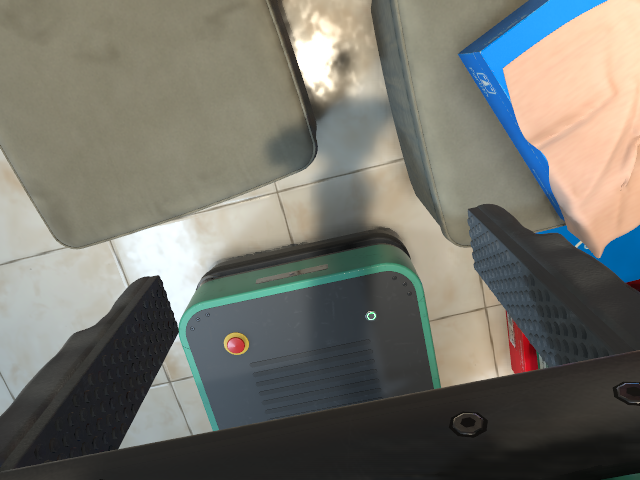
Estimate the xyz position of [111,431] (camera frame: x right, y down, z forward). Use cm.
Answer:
(-5.4, 4.9, 13.2)

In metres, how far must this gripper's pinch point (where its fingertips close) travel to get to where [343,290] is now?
0.75

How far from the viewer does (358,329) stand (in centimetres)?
95.9

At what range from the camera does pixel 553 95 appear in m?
0.58

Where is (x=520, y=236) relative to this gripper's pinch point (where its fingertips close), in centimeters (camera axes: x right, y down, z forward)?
(5.6, -1.3, -4.3)

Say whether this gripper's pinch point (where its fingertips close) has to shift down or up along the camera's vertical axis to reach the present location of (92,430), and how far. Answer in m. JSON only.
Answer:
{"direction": "down", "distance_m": 0.034}

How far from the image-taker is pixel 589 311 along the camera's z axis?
102 mm

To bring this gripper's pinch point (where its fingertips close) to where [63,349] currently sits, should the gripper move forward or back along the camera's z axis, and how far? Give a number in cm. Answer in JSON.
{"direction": "back", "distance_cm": 4.4}

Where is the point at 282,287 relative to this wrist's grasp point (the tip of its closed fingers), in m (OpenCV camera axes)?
(-0.067, 0.074, 0.746)

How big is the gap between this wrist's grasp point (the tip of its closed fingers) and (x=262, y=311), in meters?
0.78

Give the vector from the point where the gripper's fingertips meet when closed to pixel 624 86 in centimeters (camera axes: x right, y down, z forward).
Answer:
(34.4, -18.4, 39.3)

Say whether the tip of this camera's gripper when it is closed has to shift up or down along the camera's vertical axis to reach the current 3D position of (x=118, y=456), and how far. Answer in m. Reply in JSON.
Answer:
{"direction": "down", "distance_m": 0.020}

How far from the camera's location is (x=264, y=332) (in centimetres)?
96.0

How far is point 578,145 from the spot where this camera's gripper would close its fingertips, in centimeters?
52.8

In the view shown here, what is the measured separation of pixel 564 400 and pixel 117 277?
1.24 meters

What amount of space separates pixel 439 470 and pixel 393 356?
94.7 centimetres

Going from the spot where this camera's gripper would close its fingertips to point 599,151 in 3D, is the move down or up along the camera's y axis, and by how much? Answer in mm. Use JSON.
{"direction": "up", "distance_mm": 115}

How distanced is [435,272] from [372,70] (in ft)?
1.56

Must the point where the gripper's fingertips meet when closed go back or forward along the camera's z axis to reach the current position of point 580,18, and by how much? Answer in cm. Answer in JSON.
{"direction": "forward", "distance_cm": 37.0}

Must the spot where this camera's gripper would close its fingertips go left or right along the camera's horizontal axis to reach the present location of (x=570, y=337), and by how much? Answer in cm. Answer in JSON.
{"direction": "right", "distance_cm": 5.3}
